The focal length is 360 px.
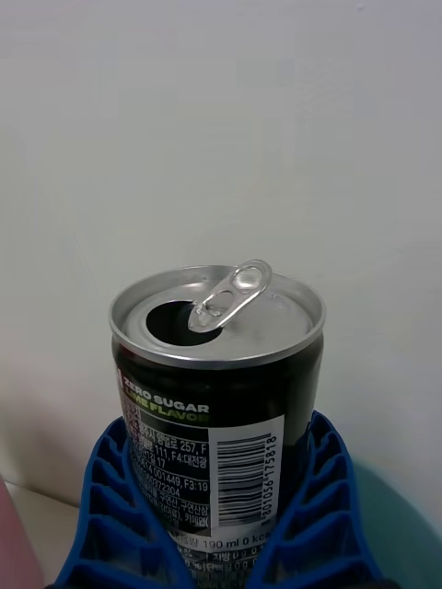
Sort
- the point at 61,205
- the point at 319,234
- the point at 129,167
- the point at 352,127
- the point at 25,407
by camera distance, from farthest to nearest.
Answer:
the point at 25,407 > the point at 61,205 > the point at 129,167 > the point at 319,234 > the point at 352,127

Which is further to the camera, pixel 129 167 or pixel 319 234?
pixel 129 167

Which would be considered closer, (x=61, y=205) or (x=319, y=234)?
(x=319, y=234)

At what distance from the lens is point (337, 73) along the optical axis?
0.170 metres

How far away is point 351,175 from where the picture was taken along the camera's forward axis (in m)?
0.185

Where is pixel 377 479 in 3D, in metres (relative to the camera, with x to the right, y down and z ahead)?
(0.097, 0.111, 0.218)

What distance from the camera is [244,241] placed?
8.73 inches

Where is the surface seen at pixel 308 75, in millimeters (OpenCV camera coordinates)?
(45, -109, 175)

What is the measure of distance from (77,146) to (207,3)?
4.55 inches

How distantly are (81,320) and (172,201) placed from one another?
0.142m

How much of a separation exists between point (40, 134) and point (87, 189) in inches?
1.86

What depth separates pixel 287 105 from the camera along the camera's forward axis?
0.184m

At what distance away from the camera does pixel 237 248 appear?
22.6cm

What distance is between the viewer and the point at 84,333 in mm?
311

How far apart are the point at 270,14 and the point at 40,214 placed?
204 millimetres

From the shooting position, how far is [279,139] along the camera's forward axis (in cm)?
19.1

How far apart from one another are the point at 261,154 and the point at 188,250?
0.250 feet

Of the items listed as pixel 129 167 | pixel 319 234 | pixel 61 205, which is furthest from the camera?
pixel 61 205

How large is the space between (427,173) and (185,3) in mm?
148

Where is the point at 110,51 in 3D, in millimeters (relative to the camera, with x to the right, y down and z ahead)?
(-61, -141, 205)

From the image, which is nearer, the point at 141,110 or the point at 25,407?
the point at 141,110

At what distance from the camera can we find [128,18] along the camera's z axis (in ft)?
0.640

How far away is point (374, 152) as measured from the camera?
177mm
